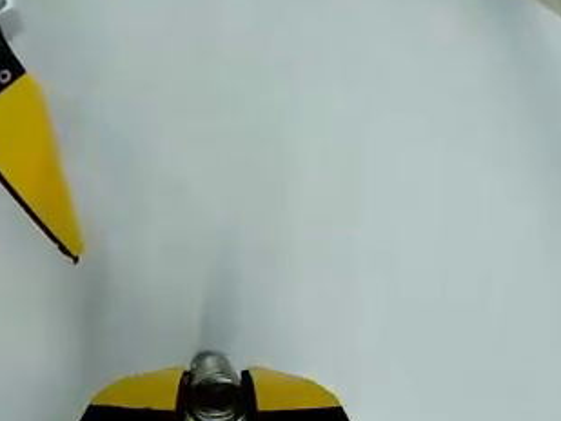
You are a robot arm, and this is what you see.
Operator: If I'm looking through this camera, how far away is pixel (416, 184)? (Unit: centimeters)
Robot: It's 20.9 centimeters away.
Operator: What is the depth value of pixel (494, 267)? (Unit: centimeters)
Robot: 20.9 centimeters.
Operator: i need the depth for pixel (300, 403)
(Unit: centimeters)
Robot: 8.7 centimeters from the camera.
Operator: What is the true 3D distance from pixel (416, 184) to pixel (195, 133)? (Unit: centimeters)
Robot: Close to 12.4 centimeters.
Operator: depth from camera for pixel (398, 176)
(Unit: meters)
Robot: Approximately 0.207 meters.
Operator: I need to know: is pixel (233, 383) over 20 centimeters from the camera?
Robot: No.
